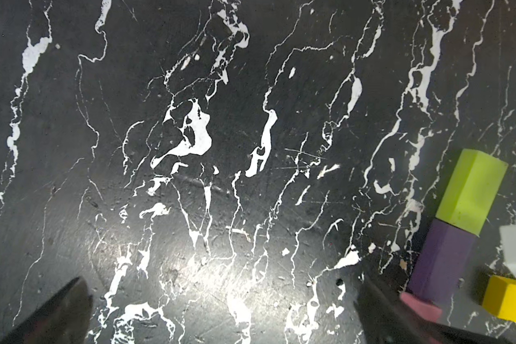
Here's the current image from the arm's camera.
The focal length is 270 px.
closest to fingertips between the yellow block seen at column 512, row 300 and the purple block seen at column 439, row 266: purple block
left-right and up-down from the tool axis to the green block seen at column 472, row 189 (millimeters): 197 right, 45 down
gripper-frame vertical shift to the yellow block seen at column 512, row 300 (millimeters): 131 down
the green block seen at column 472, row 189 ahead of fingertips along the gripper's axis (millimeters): 118
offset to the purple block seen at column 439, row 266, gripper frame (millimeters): 172 right, 99 down, 93 forward
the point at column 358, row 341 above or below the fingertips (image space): below
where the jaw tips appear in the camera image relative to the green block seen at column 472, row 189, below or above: below
